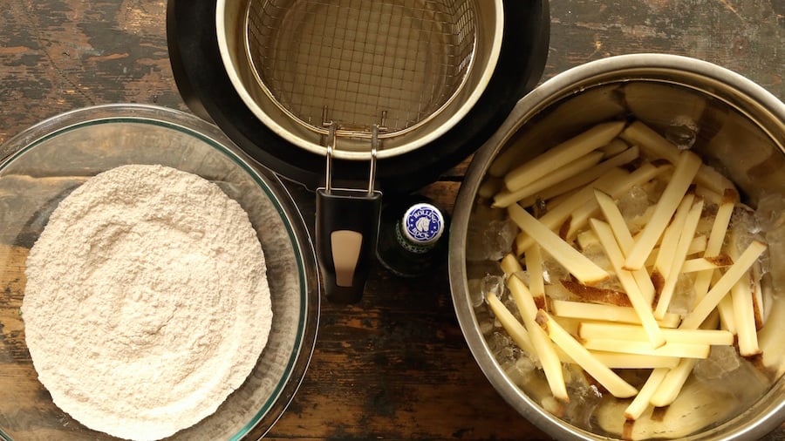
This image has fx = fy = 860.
i need the depth for the black plastic handle grip at [346, 240]
(Unit: meters) Roughly is fine.
0.63
Depth-wise, which is further back, the point at [272, 87] or the point at [326, 353]?
point at [326, 353]
Depth to the cut french fry at [641, 334], please. (Unit: meters) Roughly is fine.
0.75
Work out how far the point at [380, 43] is from the cut french fry at [641, 334]. (Unit: meters) Roughly is fine.
0.34
